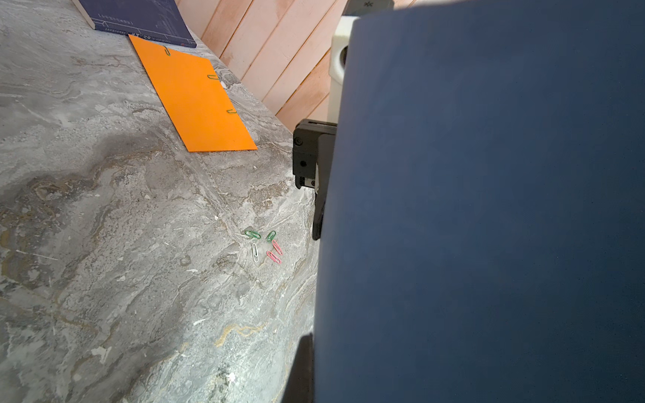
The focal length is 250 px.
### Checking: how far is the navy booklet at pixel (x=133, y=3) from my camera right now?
40.5 centimeters

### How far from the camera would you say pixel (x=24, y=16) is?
28.3 centimeters

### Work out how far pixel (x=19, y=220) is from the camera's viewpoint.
20.1 centimeters

